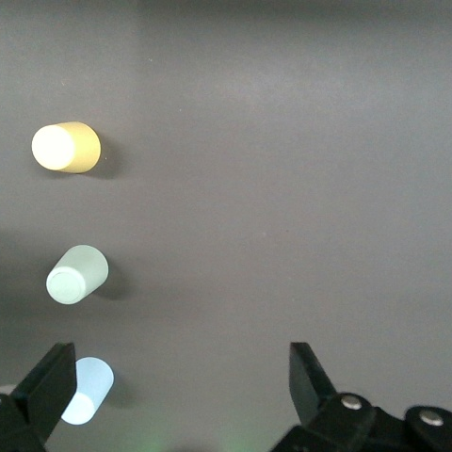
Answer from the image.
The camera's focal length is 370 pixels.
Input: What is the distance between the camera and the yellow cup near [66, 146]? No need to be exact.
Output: 46 centimetres.
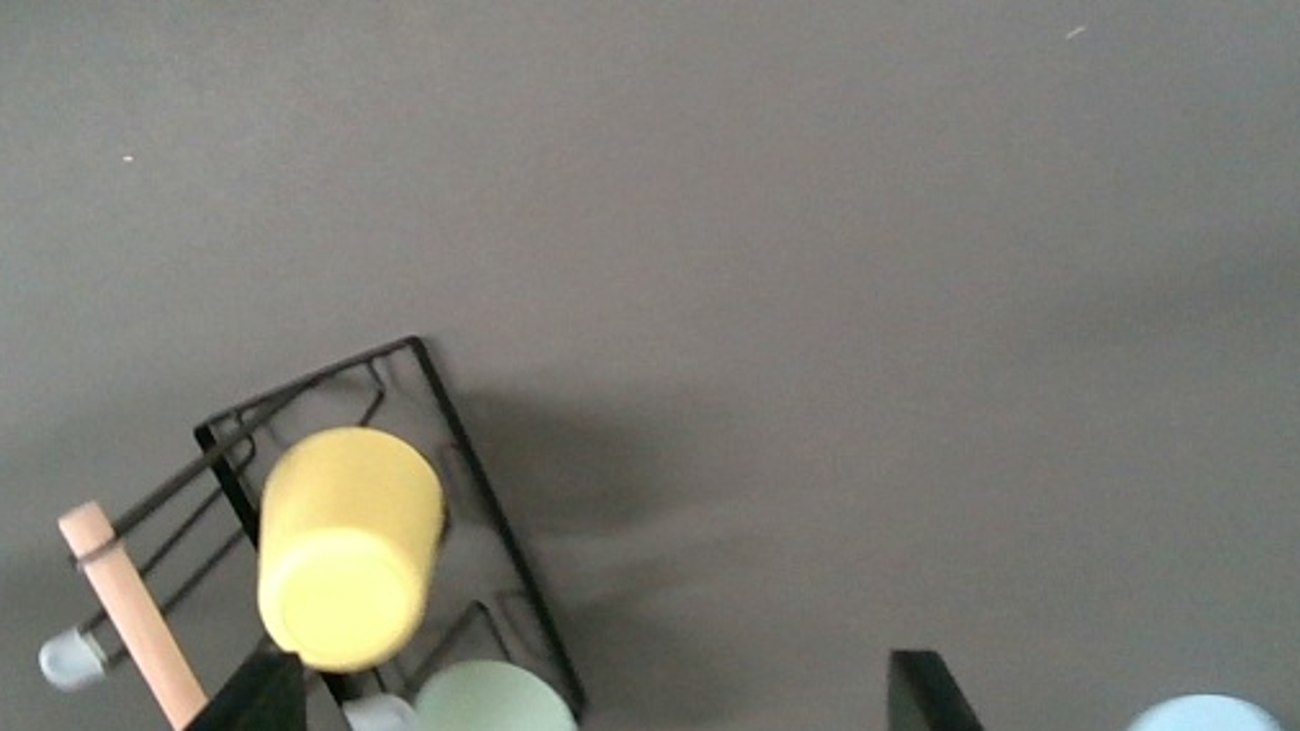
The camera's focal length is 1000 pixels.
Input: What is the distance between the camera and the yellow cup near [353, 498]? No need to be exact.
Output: 38 centimetres.
